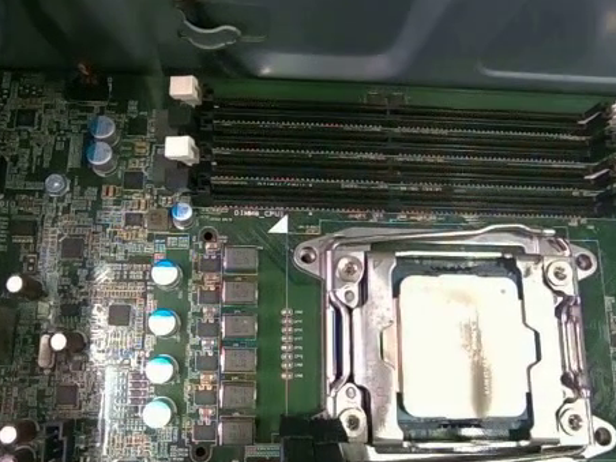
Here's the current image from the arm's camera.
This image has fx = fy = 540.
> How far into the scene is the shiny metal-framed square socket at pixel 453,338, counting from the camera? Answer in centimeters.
17.0
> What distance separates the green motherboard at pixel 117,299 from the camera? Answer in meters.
0.168
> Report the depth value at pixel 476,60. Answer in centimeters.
18.7
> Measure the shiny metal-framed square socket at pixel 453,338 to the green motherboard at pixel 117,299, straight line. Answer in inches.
4.2
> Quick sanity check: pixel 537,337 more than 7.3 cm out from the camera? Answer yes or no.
Yes
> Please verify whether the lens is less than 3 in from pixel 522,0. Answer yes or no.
No
